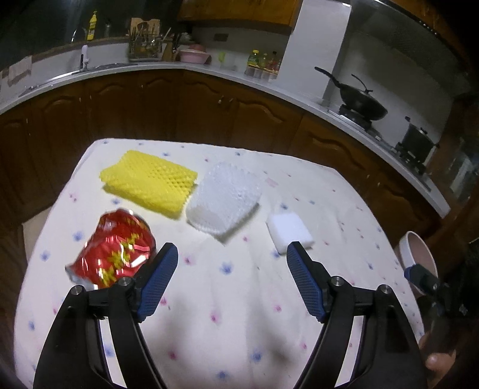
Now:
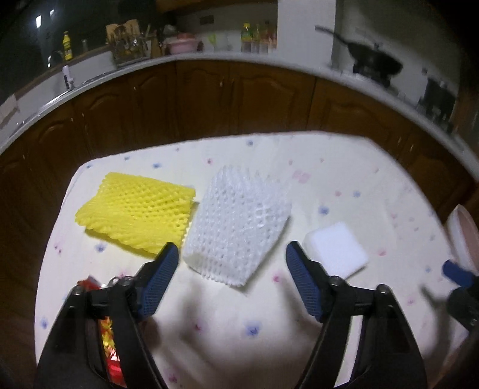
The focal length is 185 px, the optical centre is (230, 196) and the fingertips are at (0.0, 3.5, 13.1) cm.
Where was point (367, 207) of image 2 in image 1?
[320, 212]
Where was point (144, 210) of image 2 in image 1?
[157, 180]
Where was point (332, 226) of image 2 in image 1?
[287, 213]
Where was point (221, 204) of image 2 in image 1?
[215, 183]
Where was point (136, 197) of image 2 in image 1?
[152, 170]
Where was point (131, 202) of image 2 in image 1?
[148, 172]
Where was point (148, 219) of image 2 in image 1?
[160, 186]
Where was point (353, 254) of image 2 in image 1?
[301, 234]
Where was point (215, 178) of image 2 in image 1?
[213, 168]
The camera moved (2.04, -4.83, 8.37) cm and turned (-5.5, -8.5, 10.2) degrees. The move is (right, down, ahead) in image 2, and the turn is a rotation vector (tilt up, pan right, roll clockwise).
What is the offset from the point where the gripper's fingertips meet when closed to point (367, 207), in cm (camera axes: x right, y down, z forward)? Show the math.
In image 1: (320, 212)
Lens distortion: too large to triangulate
Depth ≈ 20.7 cm
Right of the camera ≈ 19.3 cm
Down from the camera ≈ 1.6 cm
From the fingertips = (right, down, depth) - fingertips = (19.3, 1.6, 20.7) - (0.0, 3.5, 13.1) = (19.3, -1.9, 7.6) cm
Is that point where the fingertips would close? no
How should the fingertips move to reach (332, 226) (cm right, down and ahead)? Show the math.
In image 1: (287, 213)
Lens distortion: significant, but it mostly cancels in the depth
With the camera's turn undone = (287, 213) rotated by (5.5, 8.5, -10.2) degrees = (319, 182)
Parallax in y = 182 - 226 = -44 px
Pixels from centre = 182 - 196 = -14 px
Depth = (focal length × move down - pixels from centre × move ahead) / parallax = (185 × (-4.83) - (-14) × 8.37) / (-44) = (-893.55 - (-117.18)) / (-44) = -776.37 / (-44) = 17.6 cm
Right of the camera ≈ 10.9 cm
Down from the camera ≈ 3.3 cm
From the fingertips = (right, down, depth) - fingertips = (10.9, 3.3, 17.6) - (0.0, 3.5, 13.1) = (10.9, -0.2, 4.5) cm
Is that point where the fingertips would close? no
